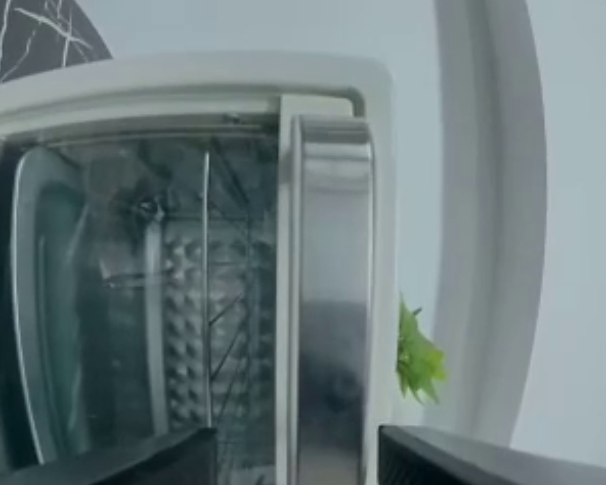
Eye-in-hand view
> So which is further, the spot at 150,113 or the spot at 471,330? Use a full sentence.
Looking at the spot at 150,113 and the spot at 471,330, the one further back is the spot at 471,330.
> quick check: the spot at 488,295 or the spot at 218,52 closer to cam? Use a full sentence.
The nearer to the camera, of the spot at 488,295 and the spot at 218,52, is the spot at 218,52.
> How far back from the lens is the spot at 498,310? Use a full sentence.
The range from the camera to the spot at 498,310 is 68 cm.
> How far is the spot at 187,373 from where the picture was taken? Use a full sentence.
The z-distance from the camera to the spot at 187,373 is 33 cm.
